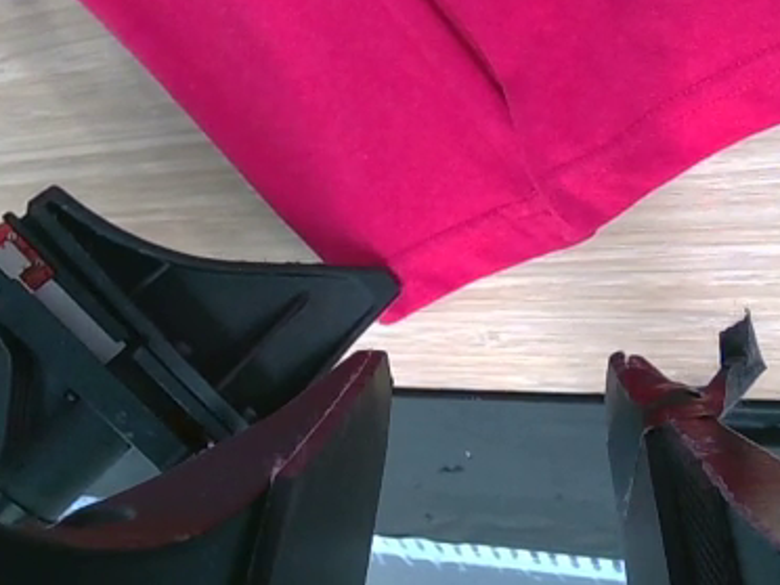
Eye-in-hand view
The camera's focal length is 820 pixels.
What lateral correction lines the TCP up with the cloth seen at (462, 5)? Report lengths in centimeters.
Left by 1.2 cm
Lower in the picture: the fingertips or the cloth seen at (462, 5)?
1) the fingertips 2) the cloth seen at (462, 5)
1) the fingertips
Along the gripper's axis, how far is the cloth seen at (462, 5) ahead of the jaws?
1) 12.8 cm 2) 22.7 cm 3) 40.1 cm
1) 12.8 cm
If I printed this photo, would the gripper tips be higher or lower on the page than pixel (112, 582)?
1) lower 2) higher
2) higher
